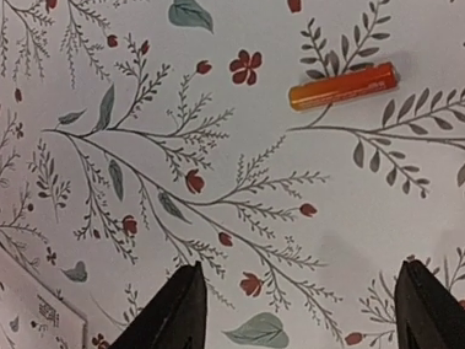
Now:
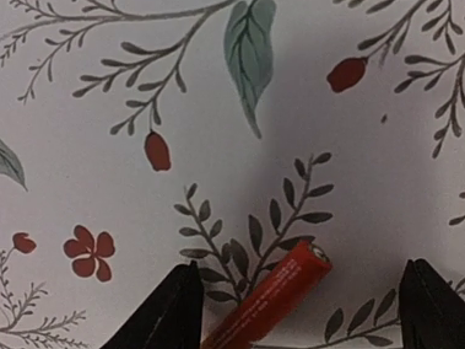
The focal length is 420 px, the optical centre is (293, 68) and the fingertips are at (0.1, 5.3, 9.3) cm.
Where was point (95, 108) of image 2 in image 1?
out of view
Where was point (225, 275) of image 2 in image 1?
[324, 74]
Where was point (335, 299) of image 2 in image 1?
[390, 93]
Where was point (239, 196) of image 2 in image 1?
[337, 24]
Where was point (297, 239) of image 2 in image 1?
[369, 49]
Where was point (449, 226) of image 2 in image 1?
[463, 47]
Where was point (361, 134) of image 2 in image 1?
out of view
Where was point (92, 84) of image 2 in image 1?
out of view
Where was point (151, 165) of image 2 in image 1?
[290, 10]
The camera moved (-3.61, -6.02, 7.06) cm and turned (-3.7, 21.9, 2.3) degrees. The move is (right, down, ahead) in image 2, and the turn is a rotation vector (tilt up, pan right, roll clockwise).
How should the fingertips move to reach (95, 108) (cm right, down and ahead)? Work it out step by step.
Same point in image 1: out of view, so can't triangulate
Depth: about 10.0 cm
Right of the camera: about -5.1 cm
Down from the camera: about 1.0 cm
From the fingertips = (right, down, depth) - fingertips = (-5.1, 1.0, 10.0) - (0.1, 5.3, 9.3) = (-5.2, -4.3, 0.7) cm
If I closed now, would that point be between the fingertips? no
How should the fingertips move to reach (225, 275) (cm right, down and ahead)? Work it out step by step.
Same point in image 1: (324, 74)
Lens distortion: too large to triangulate
Depth: about 9.6 cm
Right of the camera: about -1.7 cm
Down from the camera: about 5.2 cm
From the fingertips = (right, down, depth) - fingertips = (-1.7, 5.2, 9.6) - (0.1, 5.3, 9.3) = (-1.8, -0.1, 0.3) cm
If I closed now, would that point be between the fingertips? yes
